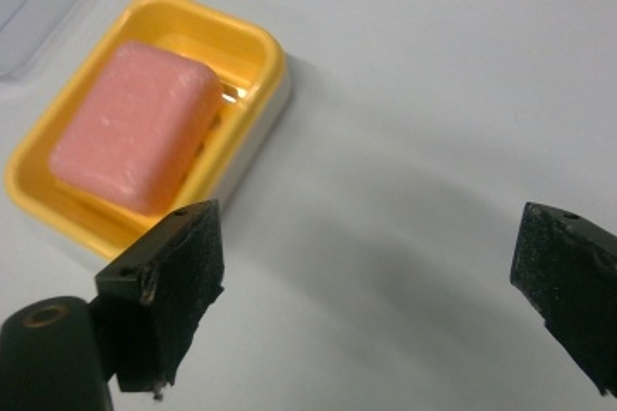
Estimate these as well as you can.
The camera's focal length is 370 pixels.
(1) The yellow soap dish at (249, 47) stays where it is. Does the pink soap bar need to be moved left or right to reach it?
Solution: Right
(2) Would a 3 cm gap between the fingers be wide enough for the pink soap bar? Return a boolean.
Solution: False
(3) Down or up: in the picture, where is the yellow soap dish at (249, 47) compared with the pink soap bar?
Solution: Up
